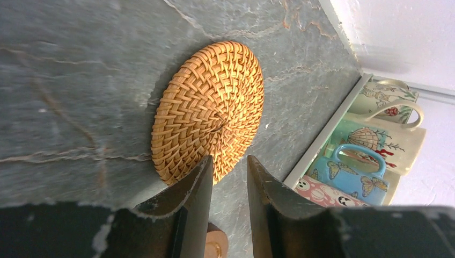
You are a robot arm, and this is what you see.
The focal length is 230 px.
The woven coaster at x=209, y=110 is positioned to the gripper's left.
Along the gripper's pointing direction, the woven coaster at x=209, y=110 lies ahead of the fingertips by 1.3 cm.
